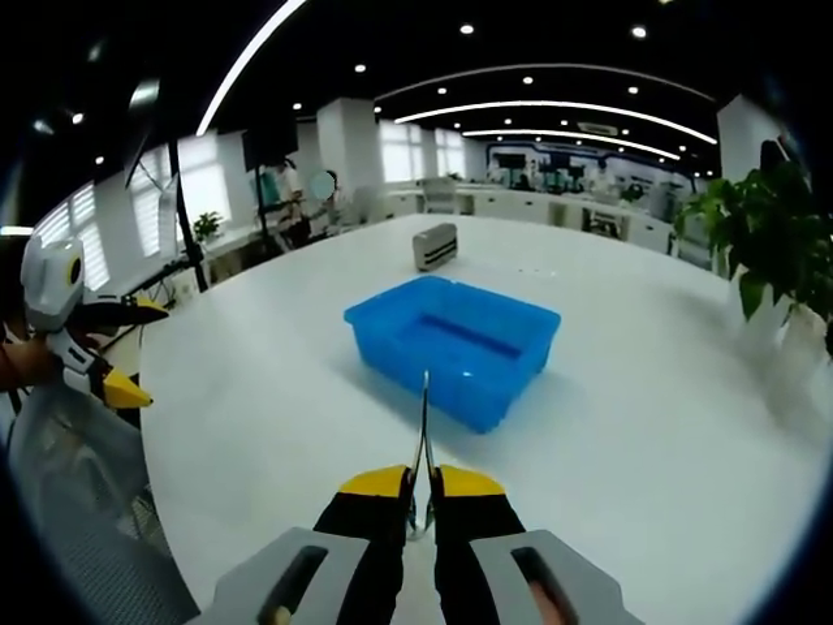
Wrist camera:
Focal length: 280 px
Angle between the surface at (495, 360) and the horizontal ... 2°
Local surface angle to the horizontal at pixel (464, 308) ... 81°
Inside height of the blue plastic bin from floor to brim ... 4.9 centimeters
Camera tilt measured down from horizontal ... 28°
